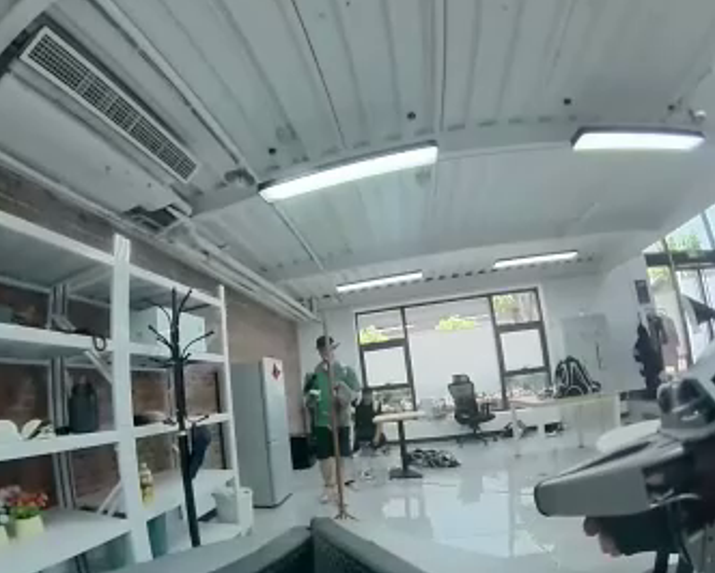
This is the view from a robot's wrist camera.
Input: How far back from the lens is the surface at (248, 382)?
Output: The depth is 293 centimetres.
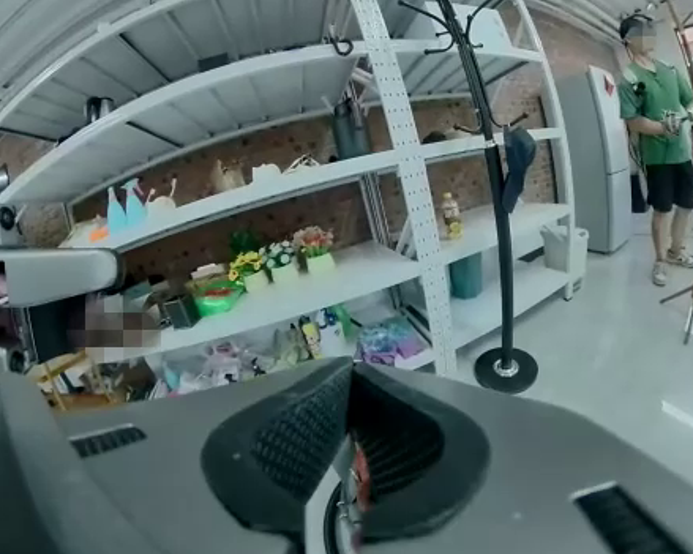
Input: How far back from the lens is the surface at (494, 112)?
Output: The depth is 137 centimetres.
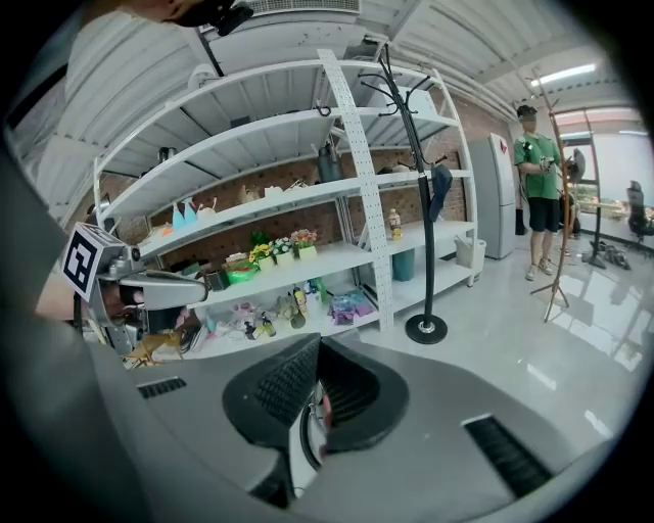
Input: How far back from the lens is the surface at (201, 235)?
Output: The depth is 125 centimetres.
